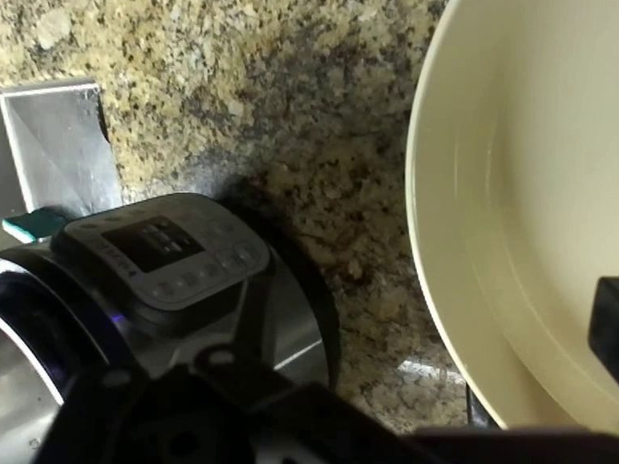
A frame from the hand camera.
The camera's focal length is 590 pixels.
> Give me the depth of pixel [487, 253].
27.7cm
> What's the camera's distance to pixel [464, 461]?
8.8cm
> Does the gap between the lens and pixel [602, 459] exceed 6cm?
yes
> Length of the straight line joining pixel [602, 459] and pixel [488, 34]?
18.3cm
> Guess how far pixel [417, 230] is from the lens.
25.5cm
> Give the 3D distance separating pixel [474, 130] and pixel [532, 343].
10.4cm
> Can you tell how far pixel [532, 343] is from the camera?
27.3cm
